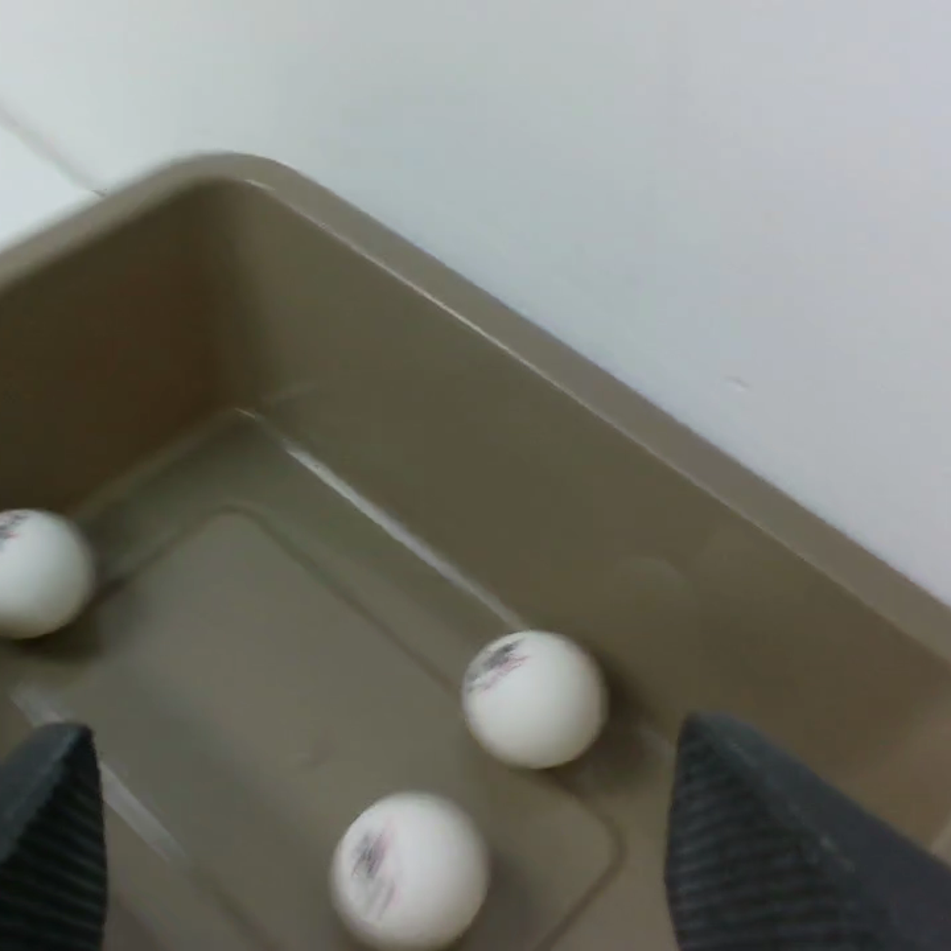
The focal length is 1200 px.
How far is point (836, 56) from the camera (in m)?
0.25
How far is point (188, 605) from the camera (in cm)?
38.8
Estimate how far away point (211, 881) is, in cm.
33.5
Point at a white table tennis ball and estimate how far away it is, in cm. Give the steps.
Location: (408, 869)
Edge pixels: (332, 871), (488, 871)
Span in the image = 488 - 332 = 156 px
Real span ~ 4.1 cm
Depth = focal length * real span / span in the image = 1200 * 4.1 / 156 = 31.5 cm
